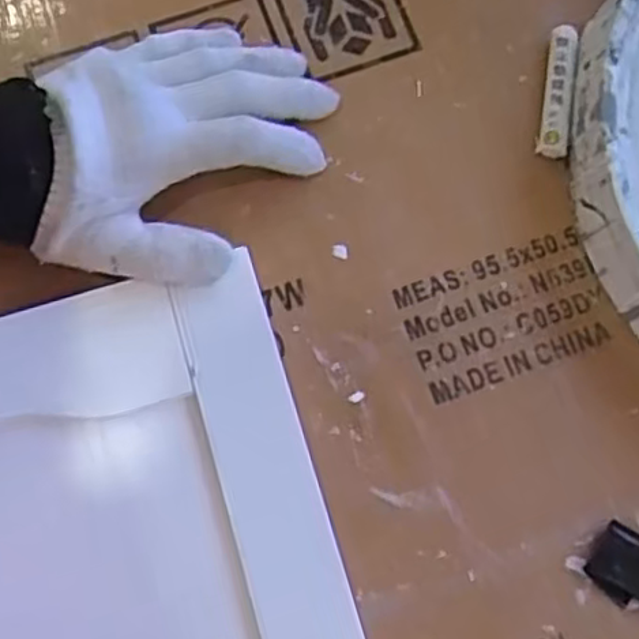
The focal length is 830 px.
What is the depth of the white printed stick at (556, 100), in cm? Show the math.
Edges: (563, 24), (550, 159)
Actual span ≈ 6.6 cm
Span in pixels = √((563 - 550)² + (159 - 24)²) = 136 px
Distance = focal length × actual span / span in pixels = 830 × 6.6 / 136 = 40.3 cm
